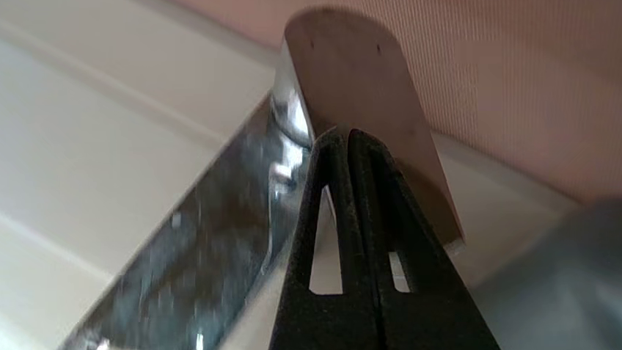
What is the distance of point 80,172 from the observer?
0.960ft

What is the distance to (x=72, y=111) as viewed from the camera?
31.5 cm

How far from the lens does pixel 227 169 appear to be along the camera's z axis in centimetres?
17.7

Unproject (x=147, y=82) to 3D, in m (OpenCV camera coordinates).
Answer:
(-0.108, -0.061, 0.311)

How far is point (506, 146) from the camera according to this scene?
0.804 feet

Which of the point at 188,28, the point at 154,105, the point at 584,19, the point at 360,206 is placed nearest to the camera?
the point at 360,206

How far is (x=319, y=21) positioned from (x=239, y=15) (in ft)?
0.35

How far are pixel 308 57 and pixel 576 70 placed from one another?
12.4cm

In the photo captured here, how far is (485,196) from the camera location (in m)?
0.25

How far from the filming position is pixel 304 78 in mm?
151

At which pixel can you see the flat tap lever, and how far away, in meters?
[361,97], 0.150 meters

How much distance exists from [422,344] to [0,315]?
352 mm

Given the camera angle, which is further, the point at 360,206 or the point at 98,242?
the point at 98,242

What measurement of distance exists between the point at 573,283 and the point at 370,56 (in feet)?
0.35

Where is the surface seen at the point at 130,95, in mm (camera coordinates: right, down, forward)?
(-125, -55, 326)

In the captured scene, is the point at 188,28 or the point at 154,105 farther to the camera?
the point at 154,105

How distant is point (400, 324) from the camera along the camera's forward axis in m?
0.07

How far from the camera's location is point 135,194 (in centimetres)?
28.9
